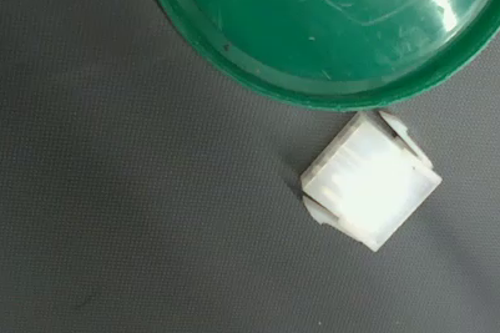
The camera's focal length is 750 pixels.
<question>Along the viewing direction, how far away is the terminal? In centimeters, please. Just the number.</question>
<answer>18.0</answer>
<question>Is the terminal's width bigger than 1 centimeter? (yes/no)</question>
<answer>Yes.</answer>
